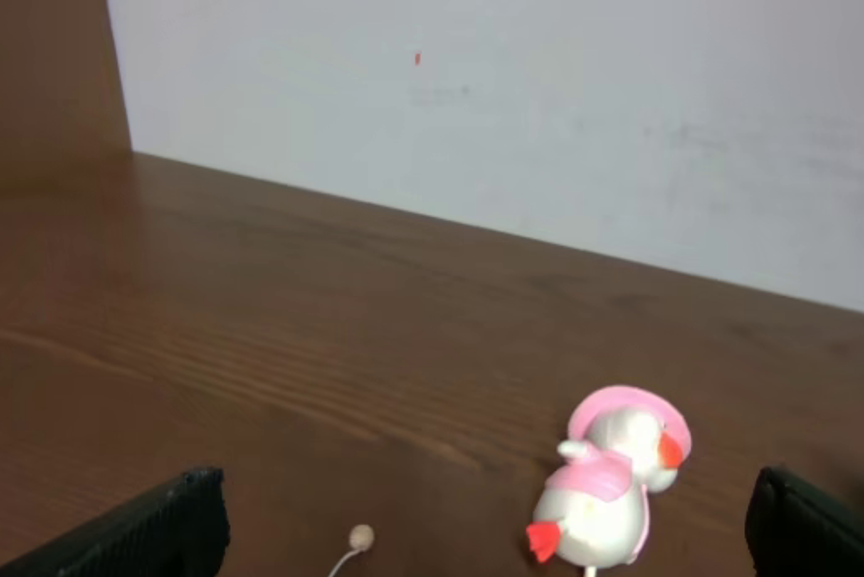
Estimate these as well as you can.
Input: I need the approach-axis distance from the fingertips to the pink-and-white toy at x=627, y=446.
Output: Approximately 156 mm.
Input: Tell me whether the pink-and-white toy is left or right of the end effector.
Output: I'm going with right.
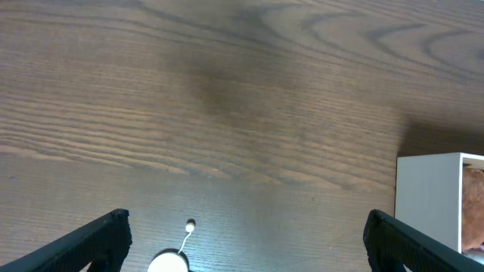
Input: I need the approach-axis distance from the fingertips to the brown plush toy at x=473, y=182.
Output: Approximately 166 mm.
Input: Tell me whether the brown plush toy is left or right of the end effector.
Output: I'm going with right.
